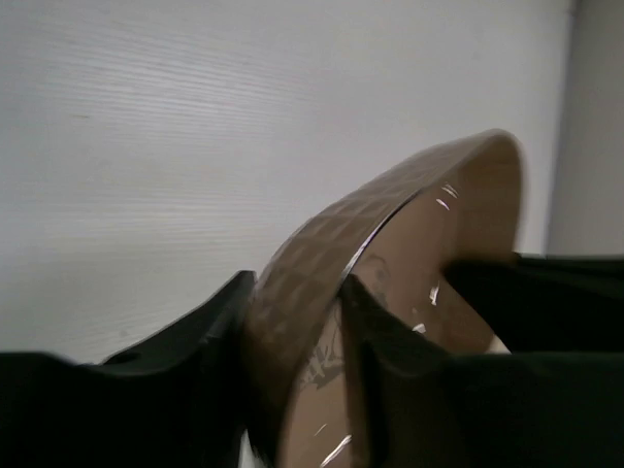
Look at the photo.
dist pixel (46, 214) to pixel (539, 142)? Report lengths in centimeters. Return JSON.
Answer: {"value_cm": 66.2}
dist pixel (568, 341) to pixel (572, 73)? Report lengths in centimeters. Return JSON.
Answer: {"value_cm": 69.7}
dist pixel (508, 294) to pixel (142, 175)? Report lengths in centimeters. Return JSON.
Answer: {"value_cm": 23.8}
